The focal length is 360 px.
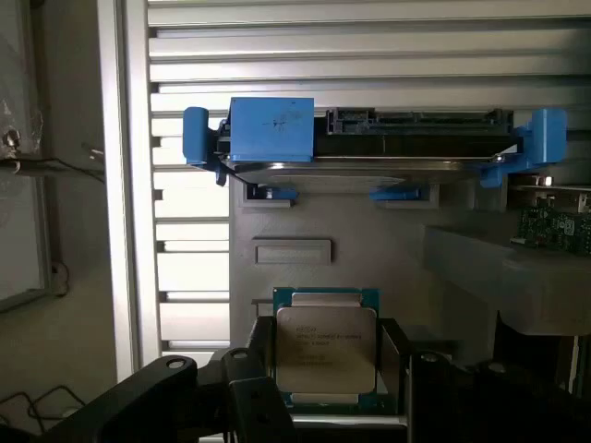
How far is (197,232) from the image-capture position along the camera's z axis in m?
0.279

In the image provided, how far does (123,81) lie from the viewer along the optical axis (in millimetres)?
274

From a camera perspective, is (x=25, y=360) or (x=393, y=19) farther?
(x=25, y=360)

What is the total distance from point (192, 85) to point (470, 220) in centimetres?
22.8

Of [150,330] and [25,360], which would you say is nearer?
[150,330]

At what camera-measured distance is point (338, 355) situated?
137 mm

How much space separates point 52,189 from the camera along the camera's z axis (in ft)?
3.653

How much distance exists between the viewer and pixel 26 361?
1169 millimetres

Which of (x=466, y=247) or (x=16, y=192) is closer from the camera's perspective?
(x=466, y=247)

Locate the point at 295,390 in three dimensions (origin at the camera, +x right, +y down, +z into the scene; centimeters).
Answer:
(0.0, 6.3, 13.7)

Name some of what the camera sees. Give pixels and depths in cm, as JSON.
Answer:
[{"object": "cpu", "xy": [325, 343], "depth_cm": 13.7}, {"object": "grey holder", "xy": [368, 240], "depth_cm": 26.6}, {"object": "silver hard drive", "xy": [368, 153], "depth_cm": 11.7}]

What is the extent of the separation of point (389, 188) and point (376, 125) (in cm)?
11.3

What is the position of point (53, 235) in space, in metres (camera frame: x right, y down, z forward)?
(-0.752, 0.031, 1.120)

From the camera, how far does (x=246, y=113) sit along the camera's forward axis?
0.112m

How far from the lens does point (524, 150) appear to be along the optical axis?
0.114 meters

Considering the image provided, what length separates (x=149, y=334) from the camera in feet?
0.939

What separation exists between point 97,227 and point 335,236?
3.487ft

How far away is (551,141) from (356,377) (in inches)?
4.00
